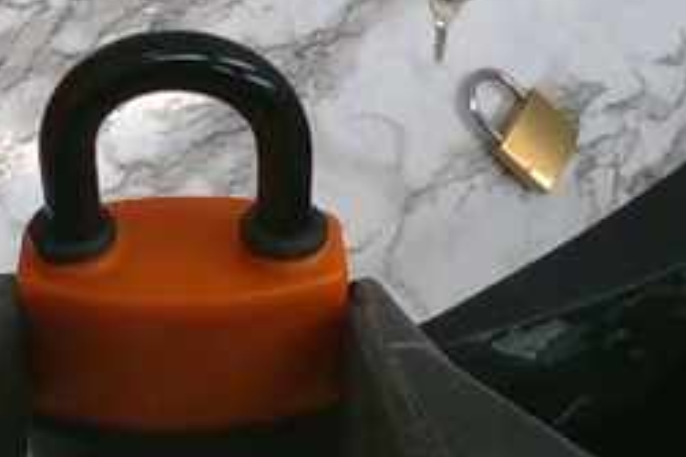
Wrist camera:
**If a tape measure were stretched from the black shackle to the small brass padlock at x=531, y=138, which way would it unroll in the image, right or left?**
right

**Once the image is turned upside down by a half-turn rotation, is the orange-and-black padlock at x=184, y=318 on the right or left of the small brass padlock at x=531, y=138?**
right

**If a grasp were aimed at the exact centre of this view, on which side of the black shackle would the gripper close, left or right?**
right

